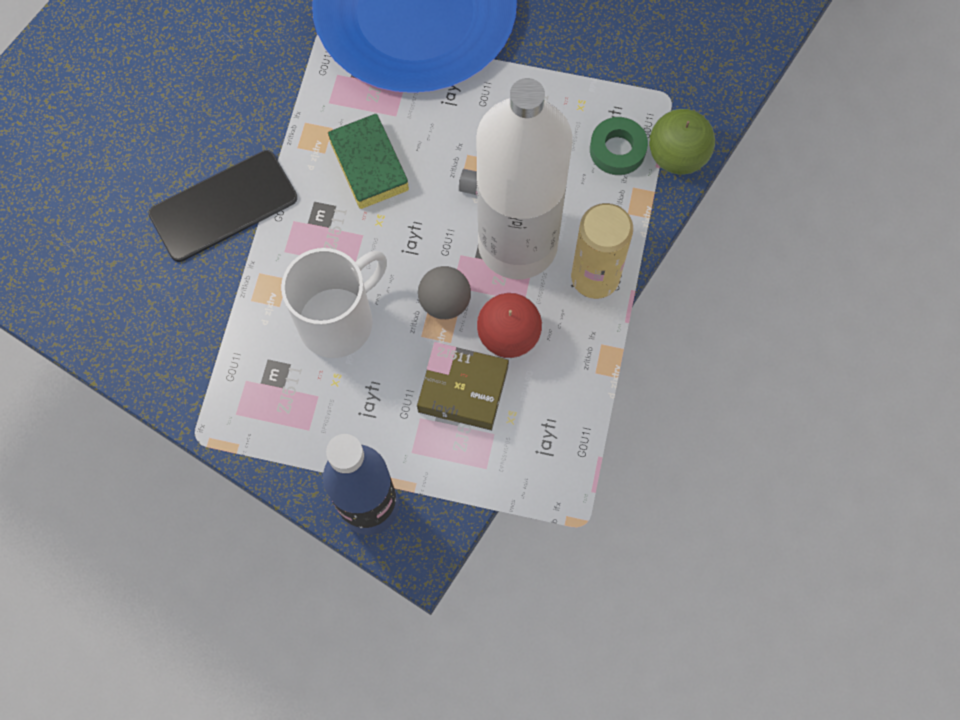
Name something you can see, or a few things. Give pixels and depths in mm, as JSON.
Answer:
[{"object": "mug", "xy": [328, 296], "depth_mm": 1291}, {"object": "phone", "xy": [222, 205], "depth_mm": 1322}]

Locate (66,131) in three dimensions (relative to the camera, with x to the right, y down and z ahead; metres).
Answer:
(-0.470, -0.260, 1.361)

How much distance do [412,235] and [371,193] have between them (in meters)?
0.06

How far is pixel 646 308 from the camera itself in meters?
2.09

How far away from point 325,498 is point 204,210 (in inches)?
13.87

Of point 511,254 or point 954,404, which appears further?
point 954,404

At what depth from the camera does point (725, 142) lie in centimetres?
135.3

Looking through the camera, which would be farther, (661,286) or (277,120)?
(661,286)

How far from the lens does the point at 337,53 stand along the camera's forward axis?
1372mm

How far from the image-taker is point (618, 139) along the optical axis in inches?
53.31

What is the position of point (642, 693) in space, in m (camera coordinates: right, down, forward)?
(0.256, 0.525, 1.882)

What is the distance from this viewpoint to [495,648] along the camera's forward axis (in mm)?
1905

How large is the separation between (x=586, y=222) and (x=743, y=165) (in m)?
1.09

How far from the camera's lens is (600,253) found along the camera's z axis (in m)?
1.17

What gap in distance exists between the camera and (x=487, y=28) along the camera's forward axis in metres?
1.39

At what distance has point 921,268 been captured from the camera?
210.7 cm

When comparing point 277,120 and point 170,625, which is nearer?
point 277,120

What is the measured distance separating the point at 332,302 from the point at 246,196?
6.27 inches
